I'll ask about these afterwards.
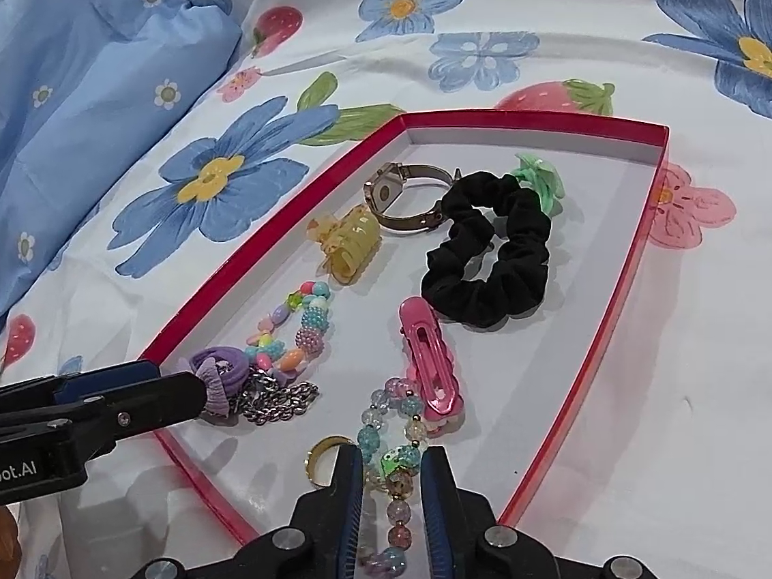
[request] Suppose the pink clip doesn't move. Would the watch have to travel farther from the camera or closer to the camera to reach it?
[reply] closer
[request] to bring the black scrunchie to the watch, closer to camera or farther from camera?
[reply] farther
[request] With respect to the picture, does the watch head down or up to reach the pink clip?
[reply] down
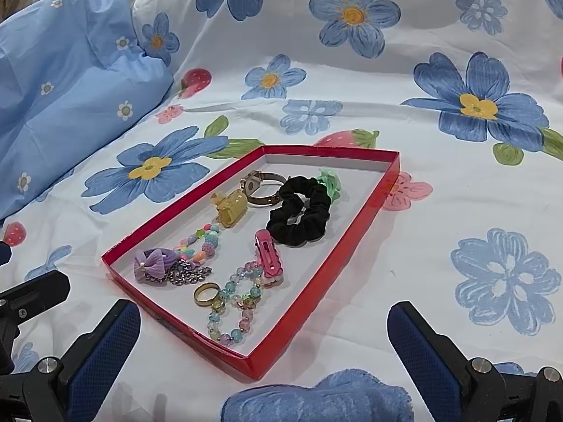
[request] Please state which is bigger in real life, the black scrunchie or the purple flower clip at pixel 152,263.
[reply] the black scrunchie
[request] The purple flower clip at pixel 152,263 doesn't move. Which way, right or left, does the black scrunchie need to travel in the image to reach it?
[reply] left
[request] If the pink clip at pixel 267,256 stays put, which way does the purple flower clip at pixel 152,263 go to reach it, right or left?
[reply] right
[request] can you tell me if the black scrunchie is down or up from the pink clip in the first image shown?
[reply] up
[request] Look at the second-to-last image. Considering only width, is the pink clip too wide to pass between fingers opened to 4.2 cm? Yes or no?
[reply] no
